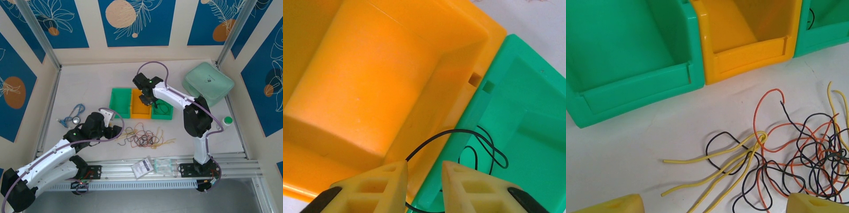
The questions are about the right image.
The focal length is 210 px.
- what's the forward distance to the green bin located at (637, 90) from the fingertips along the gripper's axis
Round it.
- 0.11m.
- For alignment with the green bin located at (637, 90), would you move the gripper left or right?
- Left.
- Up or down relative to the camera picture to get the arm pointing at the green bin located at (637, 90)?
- Up.
